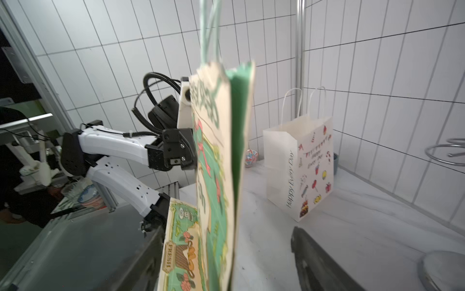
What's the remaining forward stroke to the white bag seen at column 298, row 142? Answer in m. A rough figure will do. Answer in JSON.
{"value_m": 0.32}

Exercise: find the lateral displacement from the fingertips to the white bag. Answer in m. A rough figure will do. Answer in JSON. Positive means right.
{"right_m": 0.18}

